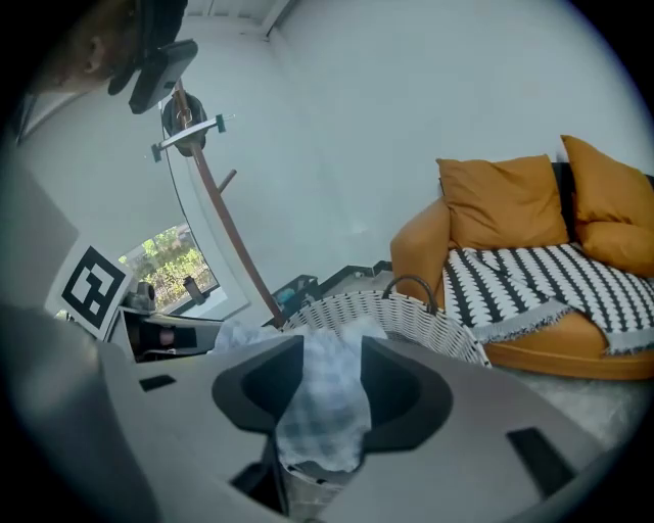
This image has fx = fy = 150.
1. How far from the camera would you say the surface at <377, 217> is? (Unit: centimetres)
103.0 centimetres
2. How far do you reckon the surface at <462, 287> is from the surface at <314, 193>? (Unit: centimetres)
107.9 centimetres
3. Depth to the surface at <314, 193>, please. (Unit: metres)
1.107 metres
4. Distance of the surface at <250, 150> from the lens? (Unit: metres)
0.799 metres
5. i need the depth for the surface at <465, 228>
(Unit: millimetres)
408 millimetres
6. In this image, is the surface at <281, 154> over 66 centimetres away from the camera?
Yes
